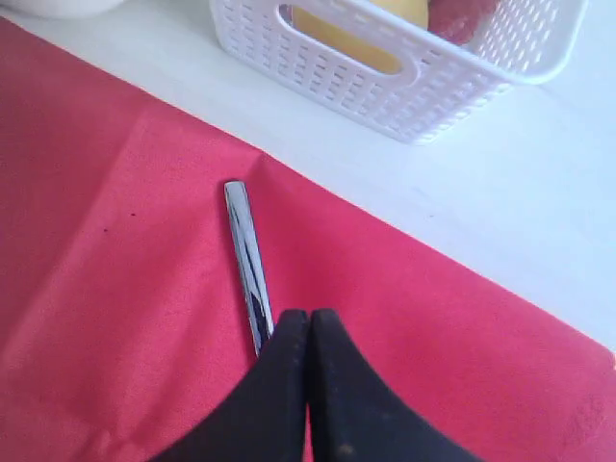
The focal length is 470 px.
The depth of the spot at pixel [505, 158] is 24.8 centimeters.
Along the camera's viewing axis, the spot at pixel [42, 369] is 19.5 centimeters out.
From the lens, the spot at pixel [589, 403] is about 22.1 centimeters away.
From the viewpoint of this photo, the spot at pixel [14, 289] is 19.9 centimeters away.
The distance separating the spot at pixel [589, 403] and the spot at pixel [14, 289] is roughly 25.9 centimeters.
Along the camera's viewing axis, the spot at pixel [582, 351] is 22.5 centimeters out.
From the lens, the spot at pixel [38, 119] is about 21.2 centimeters away.
